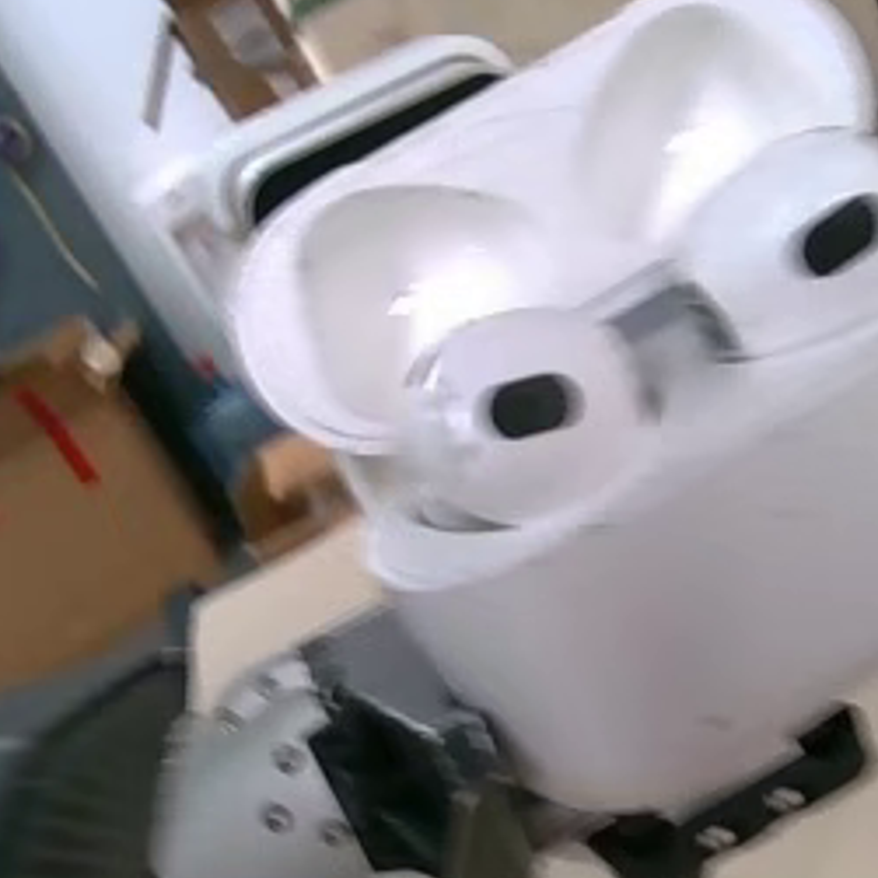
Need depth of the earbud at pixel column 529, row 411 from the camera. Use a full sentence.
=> From the viewpoint of this photo, the earbud at pixel column 529, row 411 is 11.1 centimeters away.
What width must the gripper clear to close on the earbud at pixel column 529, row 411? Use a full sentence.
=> The true width of the earbud at pixel column 529, row 411 is 2.0 centimeters.
